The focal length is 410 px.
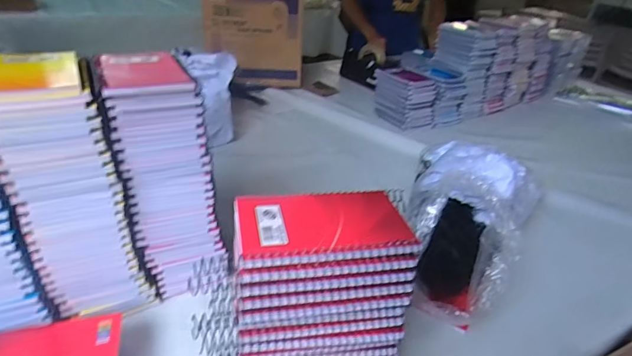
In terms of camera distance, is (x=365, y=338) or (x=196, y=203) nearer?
(x=365, y=338)

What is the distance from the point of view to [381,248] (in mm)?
297

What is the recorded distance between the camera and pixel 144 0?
2.37 metres

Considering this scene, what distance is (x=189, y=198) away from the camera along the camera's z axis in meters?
0.47

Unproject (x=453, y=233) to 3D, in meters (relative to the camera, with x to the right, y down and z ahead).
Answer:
(0.205, 0.083, 0.619)

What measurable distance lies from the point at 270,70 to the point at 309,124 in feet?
0.86

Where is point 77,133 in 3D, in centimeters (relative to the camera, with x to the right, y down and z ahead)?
(-21.6, -4.0, 37.4)

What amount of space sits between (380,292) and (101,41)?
7.590ft

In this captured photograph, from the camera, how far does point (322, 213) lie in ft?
1.09

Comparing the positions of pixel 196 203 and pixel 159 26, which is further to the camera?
pixel 159 26

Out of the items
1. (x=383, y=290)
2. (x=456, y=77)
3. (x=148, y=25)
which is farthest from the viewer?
(x=148, y=25)

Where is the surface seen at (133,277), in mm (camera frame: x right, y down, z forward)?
(-209, 114, 476)

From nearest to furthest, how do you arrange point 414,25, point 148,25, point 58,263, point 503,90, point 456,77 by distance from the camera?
1. point 58,263
2. point 456,77
3. point 503,90
4. point 414,25
5. point 148,25

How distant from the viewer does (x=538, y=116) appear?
52.24 inches

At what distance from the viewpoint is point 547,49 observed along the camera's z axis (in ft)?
4.21

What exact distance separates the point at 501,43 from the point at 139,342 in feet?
3.75

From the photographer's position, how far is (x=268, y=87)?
1.25 m

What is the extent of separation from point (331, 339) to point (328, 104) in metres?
0.93

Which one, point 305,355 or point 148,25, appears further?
point 148,25

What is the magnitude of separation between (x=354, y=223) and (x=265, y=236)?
0.229 ft

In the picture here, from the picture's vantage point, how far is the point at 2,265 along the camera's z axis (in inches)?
15.55

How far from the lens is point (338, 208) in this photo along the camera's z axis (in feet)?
1.11

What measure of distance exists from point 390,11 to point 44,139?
5.245 feet
